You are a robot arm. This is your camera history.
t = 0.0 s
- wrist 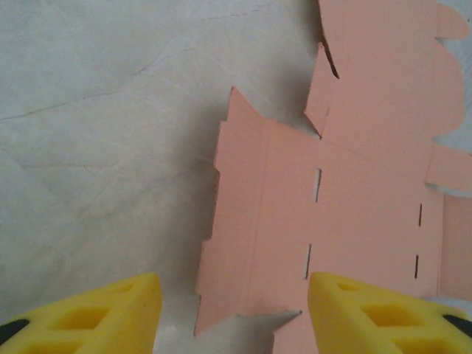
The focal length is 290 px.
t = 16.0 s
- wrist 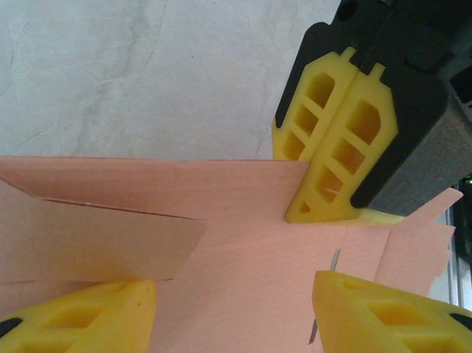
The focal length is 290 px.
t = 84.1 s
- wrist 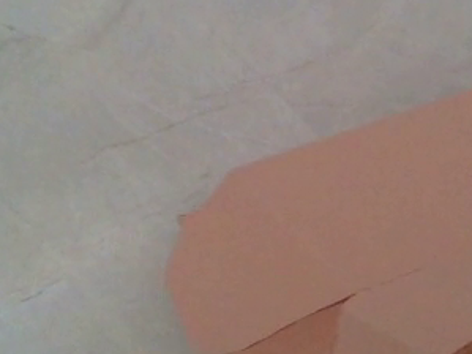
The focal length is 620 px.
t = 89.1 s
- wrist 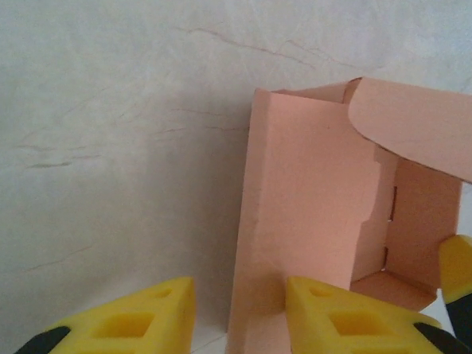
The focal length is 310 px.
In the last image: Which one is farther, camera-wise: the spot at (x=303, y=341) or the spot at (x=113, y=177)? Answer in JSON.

{"answer": "spot at (x=113, y=177)"}

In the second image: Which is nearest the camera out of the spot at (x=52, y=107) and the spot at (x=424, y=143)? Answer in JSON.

{"answer": "spot at (x=424, y=143)"}

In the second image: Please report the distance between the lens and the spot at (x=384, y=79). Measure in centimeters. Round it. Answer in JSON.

{"answer_cm": 7}

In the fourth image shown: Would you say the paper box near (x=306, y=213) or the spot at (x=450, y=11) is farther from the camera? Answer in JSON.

{"answer": "spot at (x=450, y=11)"}

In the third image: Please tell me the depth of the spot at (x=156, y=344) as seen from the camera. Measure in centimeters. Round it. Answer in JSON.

{"answer_cm": 24}

